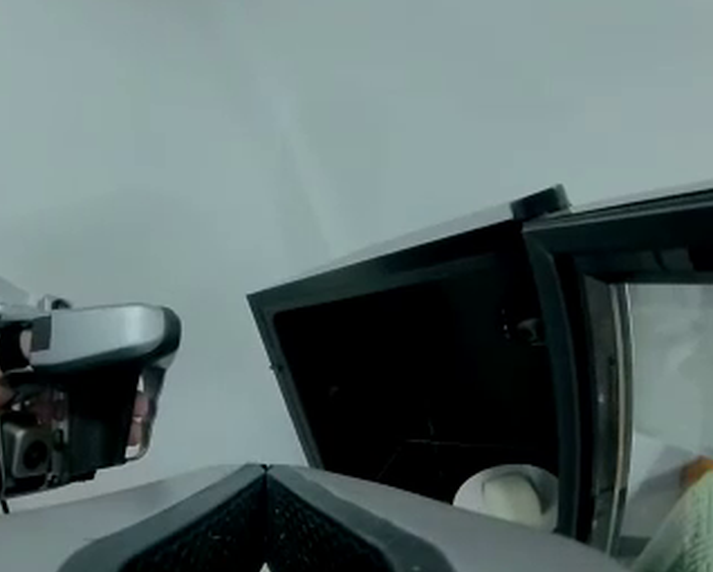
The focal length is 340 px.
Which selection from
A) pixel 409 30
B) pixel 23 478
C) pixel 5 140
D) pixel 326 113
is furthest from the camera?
pixel 326 113

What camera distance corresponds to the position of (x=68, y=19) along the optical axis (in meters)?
0.551

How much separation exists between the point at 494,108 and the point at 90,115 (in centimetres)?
88.5

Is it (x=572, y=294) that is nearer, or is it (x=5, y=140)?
(x=572, y=294)

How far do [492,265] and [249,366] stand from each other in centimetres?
65.0

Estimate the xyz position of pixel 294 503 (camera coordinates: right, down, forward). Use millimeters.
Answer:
(-15, 61, 83)

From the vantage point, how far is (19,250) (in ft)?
1.415

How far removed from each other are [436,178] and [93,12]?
1013 millimetres

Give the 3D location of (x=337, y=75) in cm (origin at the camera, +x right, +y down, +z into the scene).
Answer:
(-2.7, -54.2, 81.4)

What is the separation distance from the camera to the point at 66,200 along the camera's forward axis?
0.515 metres

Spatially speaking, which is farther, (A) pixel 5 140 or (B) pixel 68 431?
(A) pixel 5 140

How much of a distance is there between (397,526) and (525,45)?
0.831m

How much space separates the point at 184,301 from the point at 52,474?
0.581 m

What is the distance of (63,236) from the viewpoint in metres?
0.502

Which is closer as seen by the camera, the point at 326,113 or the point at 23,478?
the point at 23,478

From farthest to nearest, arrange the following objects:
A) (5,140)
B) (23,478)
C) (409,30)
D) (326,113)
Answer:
(326,113) → (409,30) → (5,140) → (23,478)

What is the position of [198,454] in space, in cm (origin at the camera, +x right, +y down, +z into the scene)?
(-32.9, 37.1, 63.1)

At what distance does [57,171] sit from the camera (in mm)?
507

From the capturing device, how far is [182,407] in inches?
24.77

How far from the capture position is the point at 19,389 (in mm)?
127

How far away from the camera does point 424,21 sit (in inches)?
27.10

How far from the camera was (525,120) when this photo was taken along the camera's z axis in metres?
0.663

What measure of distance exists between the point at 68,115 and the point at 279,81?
1.890 ft
